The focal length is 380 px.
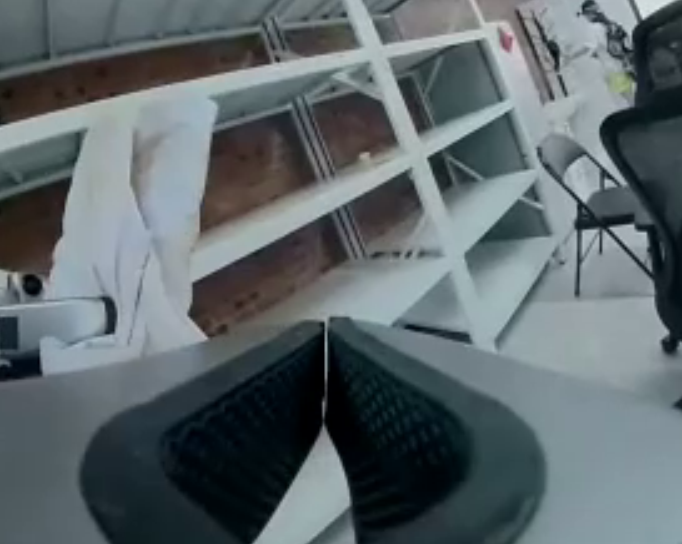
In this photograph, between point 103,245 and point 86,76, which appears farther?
point 86,76

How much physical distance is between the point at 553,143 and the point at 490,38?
692 millimetres

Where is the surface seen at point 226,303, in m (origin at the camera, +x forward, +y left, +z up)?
(1.559, 0.464, -0.140)

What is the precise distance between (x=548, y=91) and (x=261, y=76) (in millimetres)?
3605

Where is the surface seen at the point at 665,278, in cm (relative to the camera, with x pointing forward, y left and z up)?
(79.1, -78.2, -7.4)

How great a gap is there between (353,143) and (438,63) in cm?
76.9

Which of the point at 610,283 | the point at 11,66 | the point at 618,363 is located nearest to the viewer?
the point at 11,66

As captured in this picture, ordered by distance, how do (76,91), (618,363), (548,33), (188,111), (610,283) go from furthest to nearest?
(548,33)
(610,283)
(618,363)
(76,91)
(188,111)

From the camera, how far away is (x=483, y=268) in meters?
2.074

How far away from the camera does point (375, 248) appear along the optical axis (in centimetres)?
187.8

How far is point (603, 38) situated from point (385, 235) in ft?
11.939

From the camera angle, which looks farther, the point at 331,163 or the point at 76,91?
the point at 331,163

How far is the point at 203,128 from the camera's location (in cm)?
25.8

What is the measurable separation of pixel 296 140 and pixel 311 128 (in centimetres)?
9.8

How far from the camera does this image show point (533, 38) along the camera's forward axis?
3.092m

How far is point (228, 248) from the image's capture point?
90.4 centimetres

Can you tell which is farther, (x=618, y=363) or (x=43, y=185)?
(x=618, y=363)

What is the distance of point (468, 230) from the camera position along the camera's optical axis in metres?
1.573

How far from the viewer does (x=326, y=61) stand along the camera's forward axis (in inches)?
40.63

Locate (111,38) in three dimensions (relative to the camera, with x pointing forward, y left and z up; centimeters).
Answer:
(104.2, 85.7, 78.6)

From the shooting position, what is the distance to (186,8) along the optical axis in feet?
3.469

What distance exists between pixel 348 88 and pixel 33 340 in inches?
75.59

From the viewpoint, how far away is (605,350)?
1376 millimetres
